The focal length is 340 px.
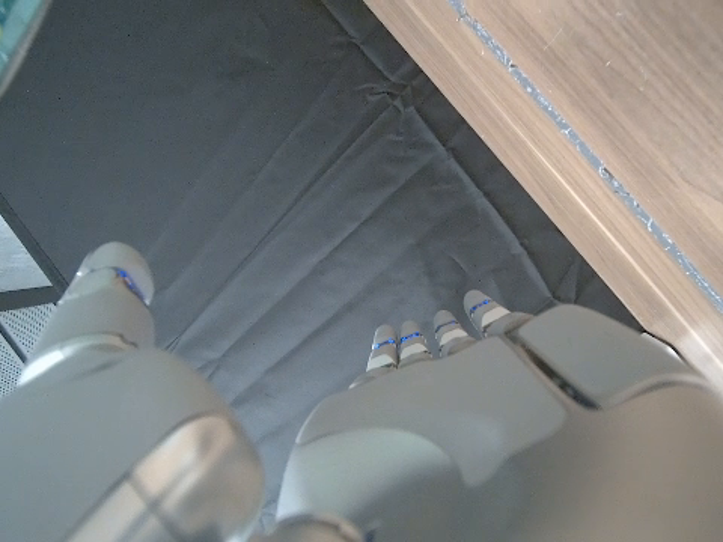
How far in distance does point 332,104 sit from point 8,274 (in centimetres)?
156.2

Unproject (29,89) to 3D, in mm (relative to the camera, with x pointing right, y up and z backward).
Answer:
(-677, 344, -799)

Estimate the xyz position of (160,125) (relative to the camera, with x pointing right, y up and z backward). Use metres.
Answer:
(-0.380, 0.257, -0.710)

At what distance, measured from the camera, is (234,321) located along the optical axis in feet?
2.287

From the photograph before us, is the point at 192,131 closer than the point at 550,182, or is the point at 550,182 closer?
the point at 550,182

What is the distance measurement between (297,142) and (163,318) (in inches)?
17.15

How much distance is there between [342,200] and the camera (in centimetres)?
60.9

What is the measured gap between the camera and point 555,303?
505mm

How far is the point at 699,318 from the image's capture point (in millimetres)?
278

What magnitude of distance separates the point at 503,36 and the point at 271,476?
76.0 cm

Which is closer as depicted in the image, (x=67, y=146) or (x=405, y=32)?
(x=405, y=32)

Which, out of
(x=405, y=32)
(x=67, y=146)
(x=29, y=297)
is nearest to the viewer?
(x=405, y=32)

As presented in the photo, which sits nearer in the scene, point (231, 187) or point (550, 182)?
point (550, 182)

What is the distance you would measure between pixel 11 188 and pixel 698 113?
1.148m

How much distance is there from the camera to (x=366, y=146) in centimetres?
58.9

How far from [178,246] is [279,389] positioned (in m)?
0.329

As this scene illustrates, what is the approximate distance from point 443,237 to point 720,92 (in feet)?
1.424

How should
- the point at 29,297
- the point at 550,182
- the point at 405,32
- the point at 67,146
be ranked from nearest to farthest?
the point at 550,182
the point at 405,32
the point at 67,146
the point at 29,297

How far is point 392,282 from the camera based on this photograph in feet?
1.940

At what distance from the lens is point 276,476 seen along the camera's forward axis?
27.25 inches

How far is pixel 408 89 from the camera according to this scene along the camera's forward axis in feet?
1.835

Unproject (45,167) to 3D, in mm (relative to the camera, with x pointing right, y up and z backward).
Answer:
(-655, 199, -805)

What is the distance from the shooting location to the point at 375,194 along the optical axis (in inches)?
23.23
